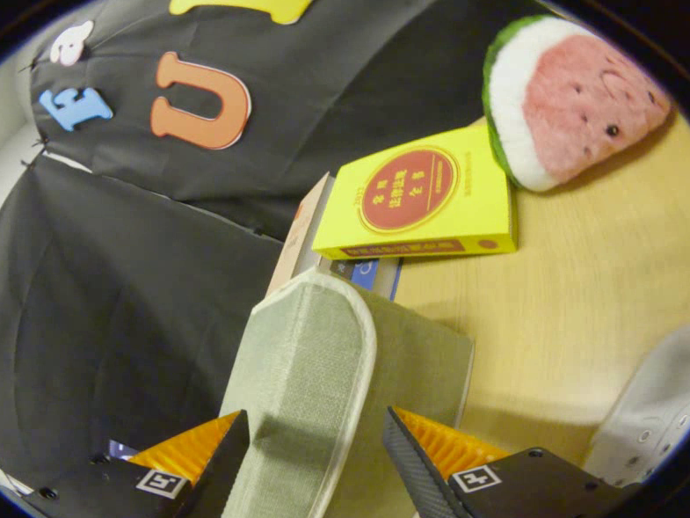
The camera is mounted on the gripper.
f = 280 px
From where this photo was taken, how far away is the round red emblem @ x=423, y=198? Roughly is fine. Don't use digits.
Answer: Twenty-nine centimetres.
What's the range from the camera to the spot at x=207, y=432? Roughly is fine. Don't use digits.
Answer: Nine centimetres.
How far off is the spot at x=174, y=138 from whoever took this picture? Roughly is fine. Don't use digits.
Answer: Fifty-eight centimetres.
